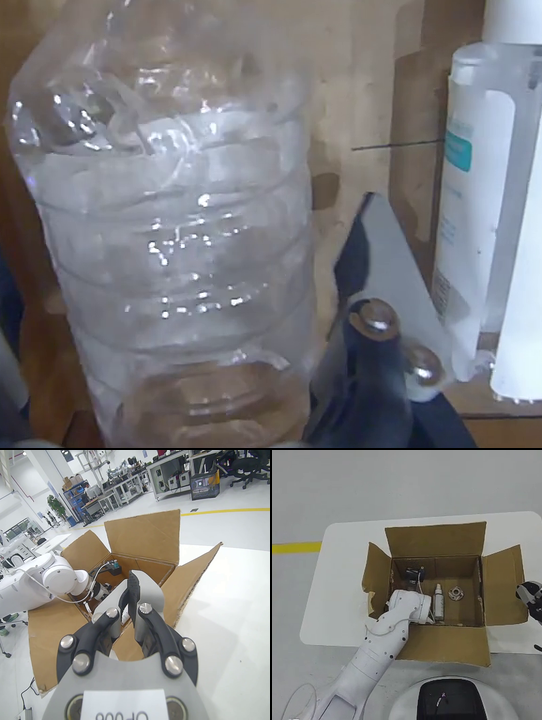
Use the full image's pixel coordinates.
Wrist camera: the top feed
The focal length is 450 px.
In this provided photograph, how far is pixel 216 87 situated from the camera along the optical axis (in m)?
0.087

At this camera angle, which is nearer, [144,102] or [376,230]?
[144,102]

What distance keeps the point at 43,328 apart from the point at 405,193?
5.50 inches

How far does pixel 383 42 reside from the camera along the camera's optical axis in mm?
124

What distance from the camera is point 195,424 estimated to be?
0.357 ft

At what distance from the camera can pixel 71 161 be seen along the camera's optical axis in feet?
0.285

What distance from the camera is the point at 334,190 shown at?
0.144 m

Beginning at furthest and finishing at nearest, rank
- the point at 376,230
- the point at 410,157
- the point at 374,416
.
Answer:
the point at 410,157
the point at 376,230
the point at 374,416

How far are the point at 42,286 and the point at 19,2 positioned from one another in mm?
103

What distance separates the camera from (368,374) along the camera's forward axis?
84 millimetres

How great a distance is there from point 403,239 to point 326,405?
4.7 cm

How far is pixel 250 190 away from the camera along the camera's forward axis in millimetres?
95

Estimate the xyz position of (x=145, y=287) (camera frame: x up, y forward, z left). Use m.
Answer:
(-0.014, 0.095, 0.027)

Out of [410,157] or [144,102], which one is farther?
[410,157]

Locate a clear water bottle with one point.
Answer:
(152, 110)

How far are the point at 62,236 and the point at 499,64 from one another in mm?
108

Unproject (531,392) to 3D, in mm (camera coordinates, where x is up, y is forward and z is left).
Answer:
(-46, 141, -71)

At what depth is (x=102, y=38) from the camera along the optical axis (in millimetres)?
85
